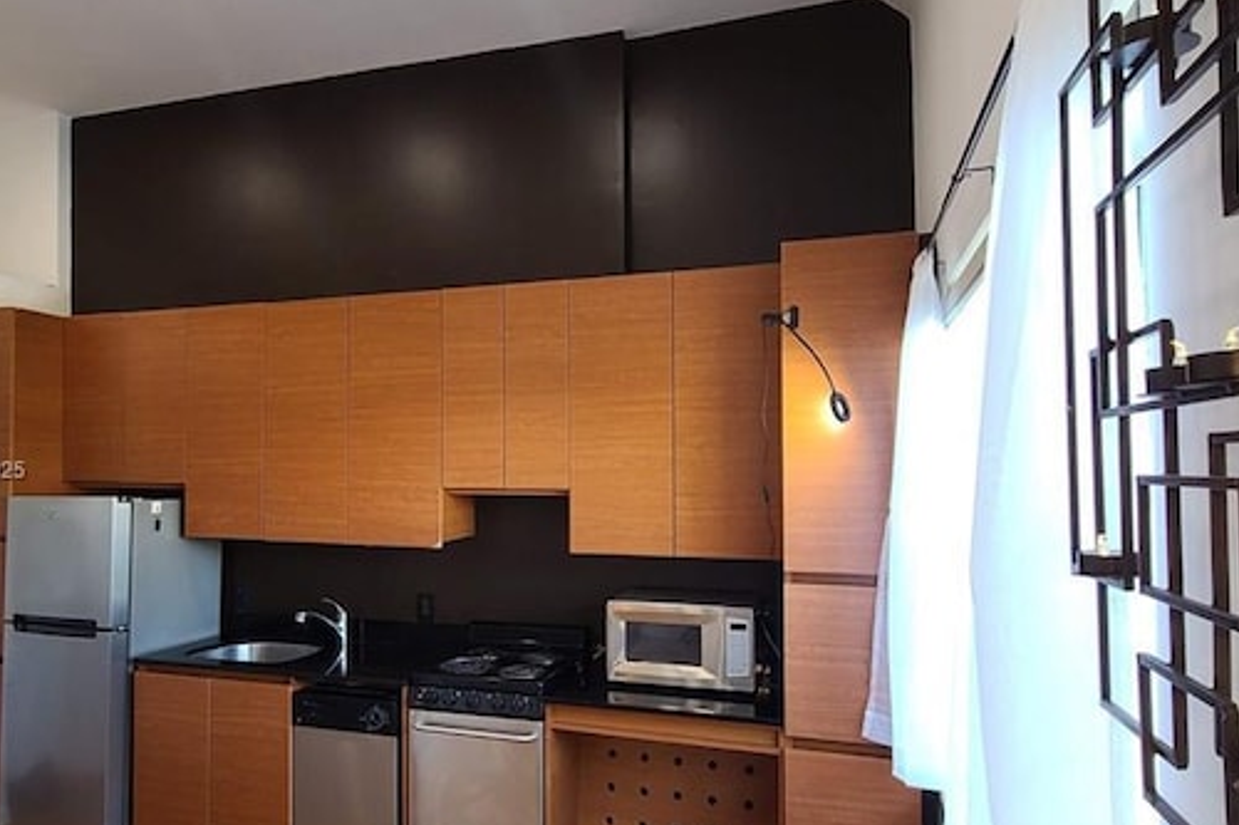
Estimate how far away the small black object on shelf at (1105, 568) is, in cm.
87.7
